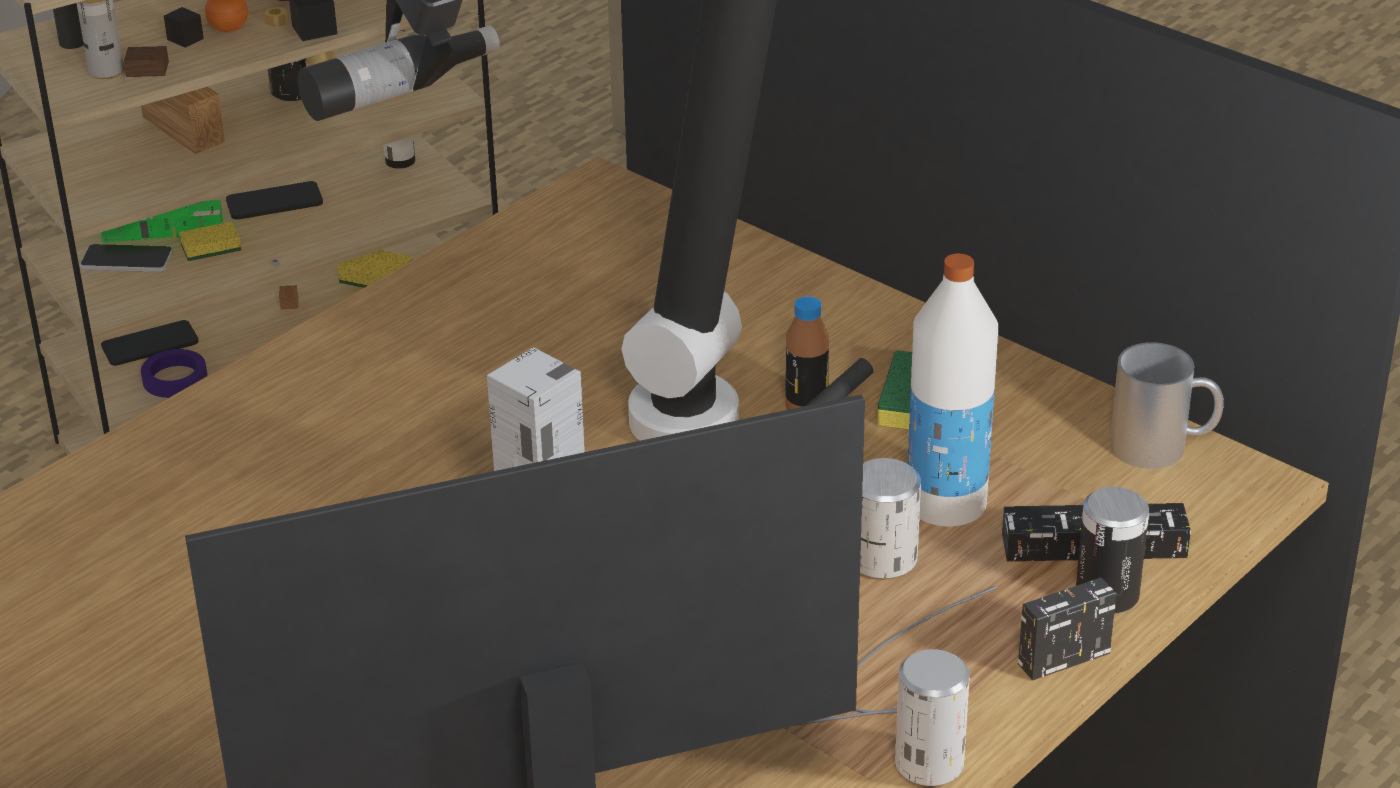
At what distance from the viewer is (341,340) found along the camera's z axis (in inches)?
120.41

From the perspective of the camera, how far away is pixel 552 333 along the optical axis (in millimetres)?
3064

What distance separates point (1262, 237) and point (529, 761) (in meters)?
1.097

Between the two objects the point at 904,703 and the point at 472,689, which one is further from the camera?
the point at 904,703

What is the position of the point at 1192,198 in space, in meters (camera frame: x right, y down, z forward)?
(0.550, -0.218, 2.841)

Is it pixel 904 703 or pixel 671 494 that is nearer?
pixel 671 494

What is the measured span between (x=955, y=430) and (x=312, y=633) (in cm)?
86.7

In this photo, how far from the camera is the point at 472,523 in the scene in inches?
80.33

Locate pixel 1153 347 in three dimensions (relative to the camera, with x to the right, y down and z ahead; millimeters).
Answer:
(504, -52, 2831)

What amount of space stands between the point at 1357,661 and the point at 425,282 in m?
1.645

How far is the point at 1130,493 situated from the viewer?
259.4 centimetres

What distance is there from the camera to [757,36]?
100.50 inches

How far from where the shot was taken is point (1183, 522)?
2.687m

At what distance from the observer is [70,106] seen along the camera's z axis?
379.2 centimetres

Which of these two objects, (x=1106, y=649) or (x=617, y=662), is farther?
(x=1106, y=649)

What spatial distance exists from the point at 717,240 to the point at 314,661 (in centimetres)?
82.1

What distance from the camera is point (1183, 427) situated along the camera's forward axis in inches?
110.85
